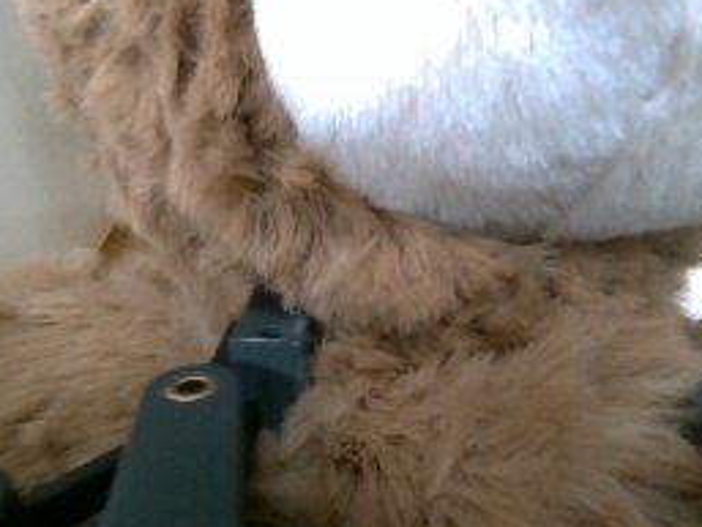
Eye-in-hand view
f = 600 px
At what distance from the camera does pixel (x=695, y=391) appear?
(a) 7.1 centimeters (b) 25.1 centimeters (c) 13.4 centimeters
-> (a)
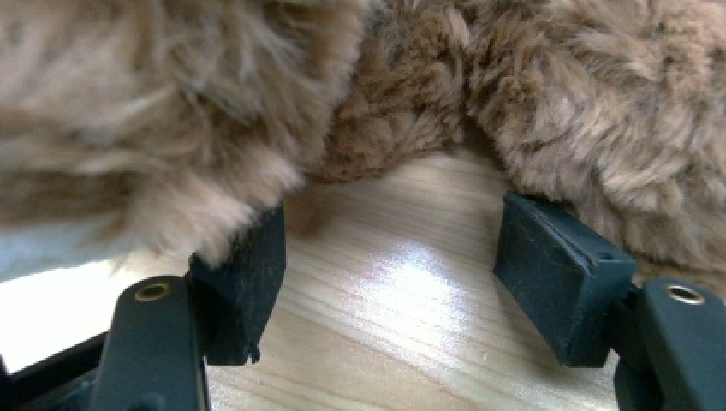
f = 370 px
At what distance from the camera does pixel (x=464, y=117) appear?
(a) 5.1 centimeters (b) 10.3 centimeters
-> (b)
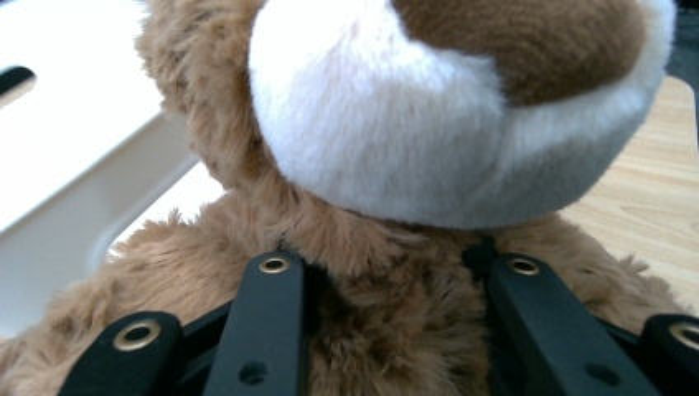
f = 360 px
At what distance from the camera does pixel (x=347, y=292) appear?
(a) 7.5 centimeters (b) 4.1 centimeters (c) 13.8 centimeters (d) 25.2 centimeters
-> (a)
